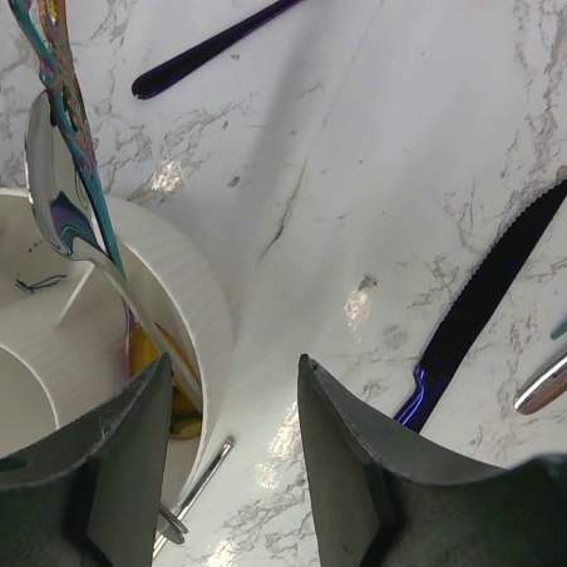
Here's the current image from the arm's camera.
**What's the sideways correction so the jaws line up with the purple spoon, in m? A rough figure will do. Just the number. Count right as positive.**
-0.03

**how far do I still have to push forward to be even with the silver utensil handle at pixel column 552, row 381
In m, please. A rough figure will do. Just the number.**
0.05

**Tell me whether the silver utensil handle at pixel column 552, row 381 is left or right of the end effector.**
right

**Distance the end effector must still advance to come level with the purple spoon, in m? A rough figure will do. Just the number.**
0.16

